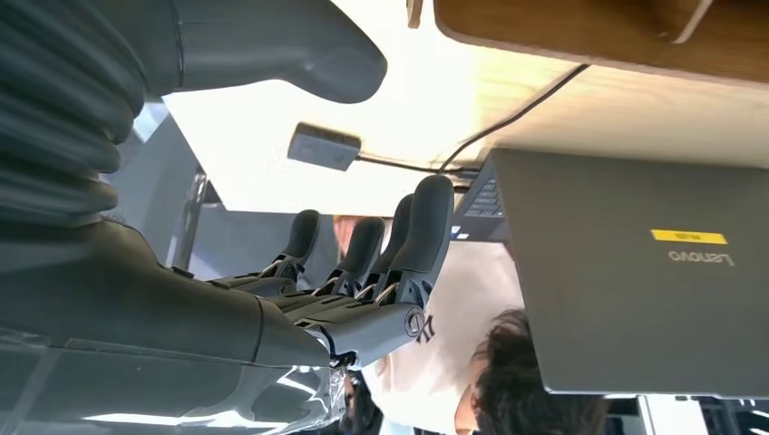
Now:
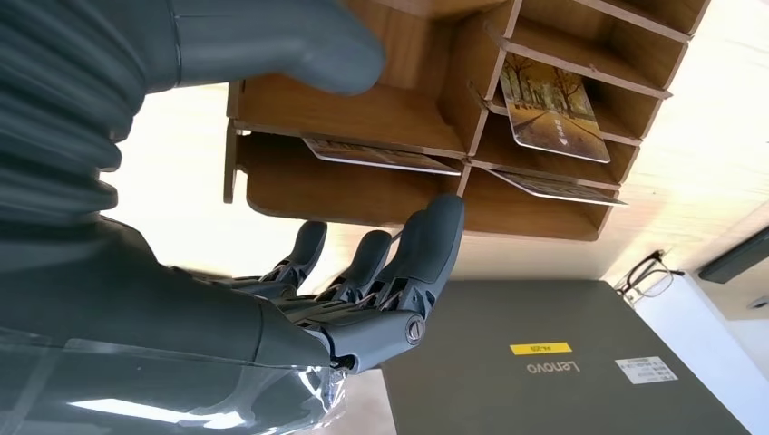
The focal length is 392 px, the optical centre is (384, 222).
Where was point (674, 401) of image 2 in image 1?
out of view
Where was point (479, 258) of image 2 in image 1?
[628, 132]
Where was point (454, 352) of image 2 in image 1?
[587, 230]
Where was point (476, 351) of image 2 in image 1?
[611, 231]
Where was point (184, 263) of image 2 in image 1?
[317, 120]
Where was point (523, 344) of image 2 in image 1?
[667, 230]
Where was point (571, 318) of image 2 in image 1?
[731, 209]
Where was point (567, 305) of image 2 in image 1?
[728, 194]
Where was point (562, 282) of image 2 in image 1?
[726, 168]
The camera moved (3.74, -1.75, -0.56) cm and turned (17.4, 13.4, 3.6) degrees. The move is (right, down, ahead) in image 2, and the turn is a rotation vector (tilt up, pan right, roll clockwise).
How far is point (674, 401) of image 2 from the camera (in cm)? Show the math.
Same point in image 1: out of view, so can't triangulate
Depth ≈ 40.3 cm
